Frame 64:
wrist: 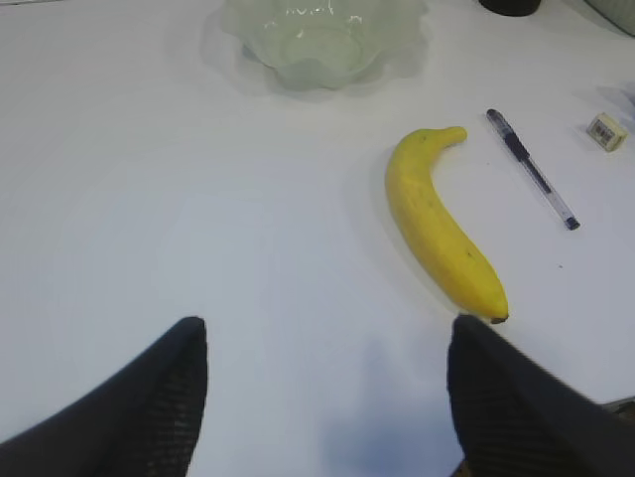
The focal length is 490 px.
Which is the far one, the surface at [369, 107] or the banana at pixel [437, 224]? The surface at [369, 107].
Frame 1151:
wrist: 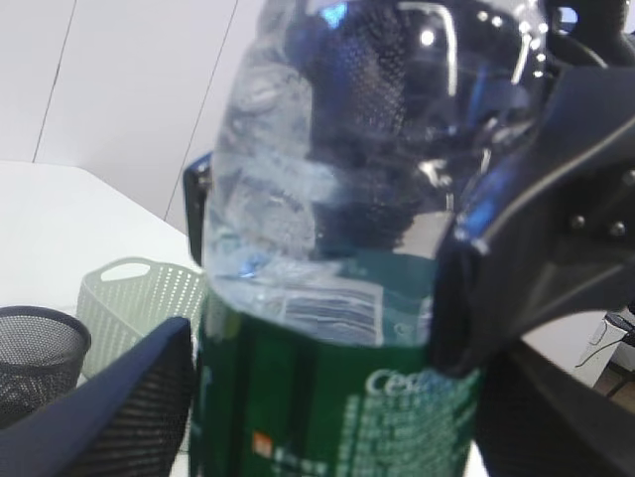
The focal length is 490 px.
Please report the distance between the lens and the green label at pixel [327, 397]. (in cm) 7.7 cm.
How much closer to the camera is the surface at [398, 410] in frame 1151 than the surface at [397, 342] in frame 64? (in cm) 27.3 cm.
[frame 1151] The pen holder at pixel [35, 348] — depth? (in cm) 39.7 cm.
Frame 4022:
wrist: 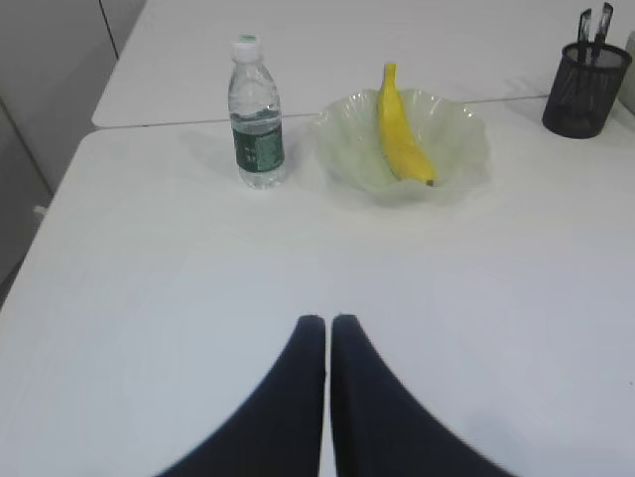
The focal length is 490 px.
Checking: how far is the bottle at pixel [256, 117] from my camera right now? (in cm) 52.8 cm.
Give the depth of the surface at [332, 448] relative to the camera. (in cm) 36.8 cm.
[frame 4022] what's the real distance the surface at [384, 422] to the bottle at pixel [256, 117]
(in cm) 48.3 cm.
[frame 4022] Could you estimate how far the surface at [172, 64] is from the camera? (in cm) 86.3 cm.
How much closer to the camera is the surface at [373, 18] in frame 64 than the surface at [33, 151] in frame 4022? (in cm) 85.1 cm.
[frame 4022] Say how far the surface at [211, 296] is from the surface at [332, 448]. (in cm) 18.5 cm.
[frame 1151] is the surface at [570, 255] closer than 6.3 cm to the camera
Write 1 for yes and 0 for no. 0
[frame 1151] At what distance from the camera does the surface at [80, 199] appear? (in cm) 90.0 cm.
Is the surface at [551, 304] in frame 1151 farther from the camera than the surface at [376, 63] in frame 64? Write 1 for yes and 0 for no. 0
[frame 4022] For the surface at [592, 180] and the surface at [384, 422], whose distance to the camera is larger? The surface at [592, 180].
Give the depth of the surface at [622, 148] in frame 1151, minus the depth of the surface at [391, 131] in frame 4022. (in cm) -52.1 cm.
